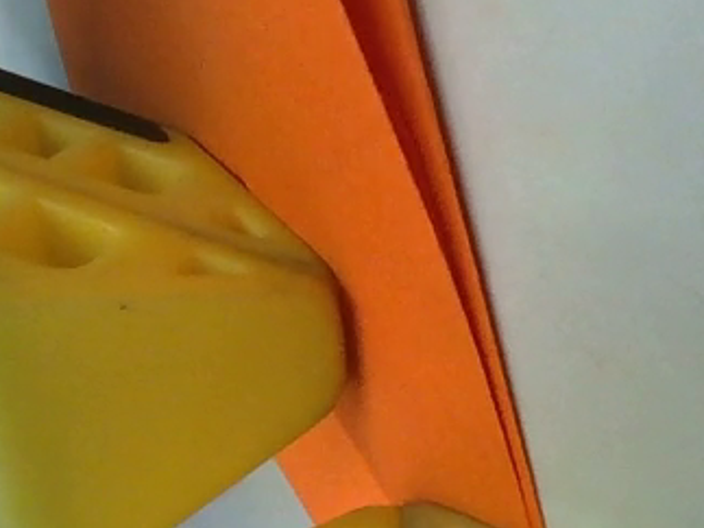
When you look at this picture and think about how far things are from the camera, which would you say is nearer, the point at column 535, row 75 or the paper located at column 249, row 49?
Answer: Closer: the point at column 535, row 75
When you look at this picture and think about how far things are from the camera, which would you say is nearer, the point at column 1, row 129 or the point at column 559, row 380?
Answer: Closer: the point at column 559, row 380
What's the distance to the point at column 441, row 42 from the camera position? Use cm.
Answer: I'd estimate 6.9 cm.
